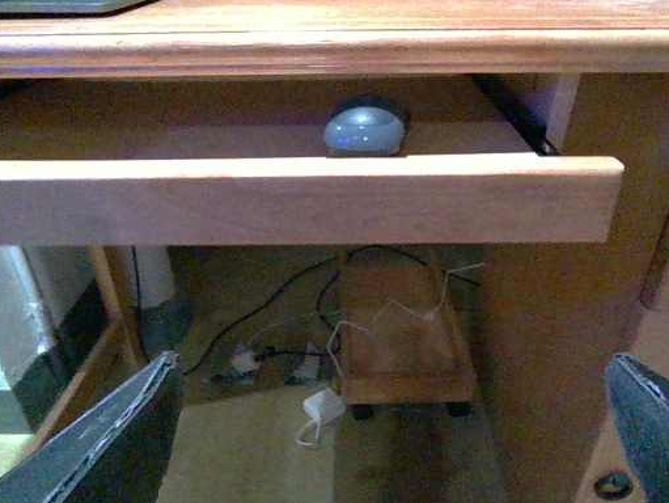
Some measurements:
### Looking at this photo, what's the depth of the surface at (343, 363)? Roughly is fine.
107 cm

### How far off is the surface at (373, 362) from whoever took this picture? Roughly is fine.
107 cm

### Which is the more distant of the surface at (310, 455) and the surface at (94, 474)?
the surface at (310, 455)

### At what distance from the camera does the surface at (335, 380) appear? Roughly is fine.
113 cm

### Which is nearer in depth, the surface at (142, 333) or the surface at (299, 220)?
the surface at (299, 220)

